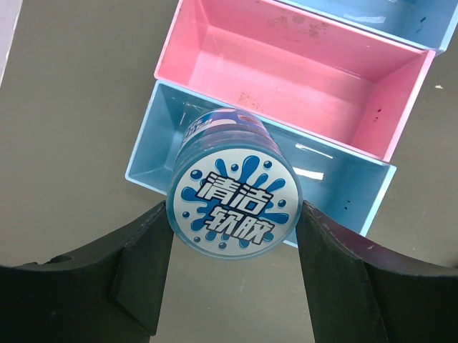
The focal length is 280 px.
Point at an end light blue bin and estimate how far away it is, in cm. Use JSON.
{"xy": [346, 182], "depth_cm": 24.1}
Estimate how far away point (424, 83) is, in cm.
24.2
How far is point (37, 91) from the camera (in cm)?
27.9
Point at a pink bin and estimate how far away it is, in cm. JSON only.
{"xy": [334, 81], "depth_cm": 24.7}
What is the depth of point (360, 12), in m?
0.24
